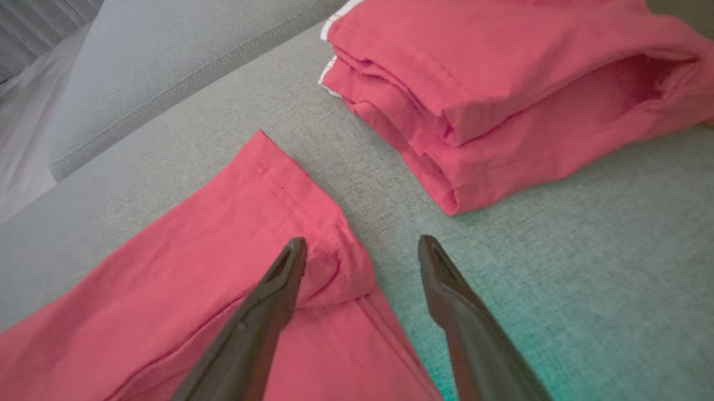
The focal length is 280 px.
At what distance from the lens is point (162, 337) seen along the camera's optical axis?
10.9cm

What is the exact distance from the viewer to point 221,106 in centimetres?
22.1

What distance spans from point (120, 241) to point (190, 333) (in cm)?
10.3

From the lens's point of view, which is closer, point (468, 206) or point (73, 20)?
point (468, 206)

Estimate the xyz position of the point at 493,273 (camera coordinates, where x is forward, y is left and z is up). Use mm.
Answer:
(108, -54, -20)

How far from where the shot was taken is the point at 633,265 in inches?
3.85

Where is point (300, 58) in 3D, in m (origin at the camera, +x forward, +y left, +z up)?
(0.227, 0.047, 0.137)

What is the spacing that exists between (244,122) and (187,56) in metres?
0.278

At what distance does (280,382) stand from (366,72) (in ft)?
0.491

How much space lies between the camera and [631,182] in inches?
4.36

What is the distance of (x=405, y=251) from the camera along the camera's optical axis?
0.120 meters

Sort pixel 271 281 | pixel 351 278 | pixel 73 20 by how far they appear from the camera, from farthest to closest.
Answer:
pixel 73 20 → pixel 351 278 → pixel 271 281

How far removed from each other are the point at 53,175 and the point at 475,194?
0.577 metres

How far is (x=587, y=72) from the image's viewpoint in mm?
94

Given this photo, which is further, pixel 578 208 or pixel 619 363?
pixel 578 208

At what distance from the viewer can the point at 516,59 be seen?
0.324ft

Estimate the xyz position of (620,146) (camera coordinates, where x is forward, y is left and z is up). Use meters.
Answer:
(0.103, -0.103, 0.030)

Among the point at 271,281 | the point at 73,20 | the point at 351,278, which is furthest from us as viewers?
the point at 73,20

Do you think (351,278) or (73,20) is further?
(73,20)

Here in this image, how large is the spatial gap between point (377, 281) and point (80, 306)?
0.135 metres

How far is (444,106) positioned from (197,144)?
17.8 centimetres

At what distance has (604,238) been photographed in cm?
10.4

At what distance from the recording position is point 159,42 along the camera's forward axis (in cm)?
39.0
